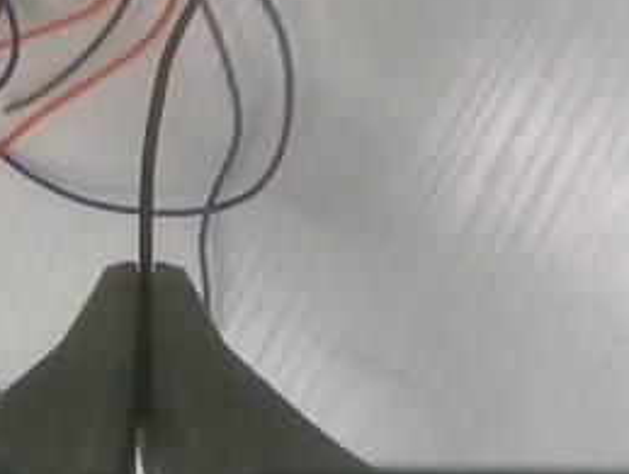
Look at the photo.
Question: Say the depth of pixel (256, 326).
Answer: About 253 millimetres.

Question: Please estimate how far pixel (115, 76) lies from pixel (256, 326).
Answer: About 76 millimetres.

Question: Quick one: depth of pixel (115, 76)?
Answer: About 243 millimetres.

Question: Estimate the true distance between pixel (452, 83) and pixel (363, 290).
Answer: About 56 millimetres.

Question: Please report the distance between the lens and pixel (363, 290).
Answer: About 250 millimetres.

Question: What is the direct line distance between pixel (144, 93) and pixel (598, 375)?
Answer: About 134 millimetres.

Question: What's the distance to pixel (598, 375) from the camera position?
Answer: About 250 millimetres.

